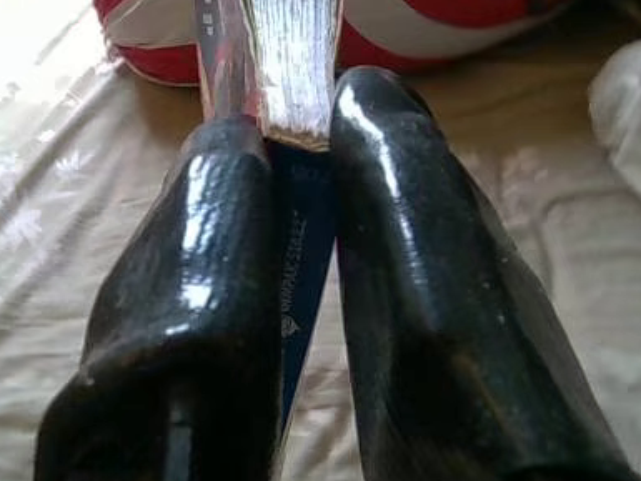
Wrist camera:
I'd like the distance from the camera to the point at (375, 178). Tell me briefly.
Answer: Roughly 0.069 m.
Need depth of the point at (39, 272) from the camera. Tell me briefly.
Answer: About 0.623 m from the camera.
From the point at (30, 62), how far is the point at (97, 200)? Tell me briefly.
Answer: 0.348 m or so.
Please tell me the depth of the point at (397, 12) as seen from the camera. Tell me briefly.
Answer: Approximately 0.672 m.
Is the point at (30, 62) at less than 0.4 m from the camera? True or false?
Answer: false
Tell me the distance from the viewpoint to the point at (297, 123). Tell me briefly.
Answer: 0.088 m.
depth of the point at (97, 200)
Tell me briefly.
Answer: Looks like 0.688 m.
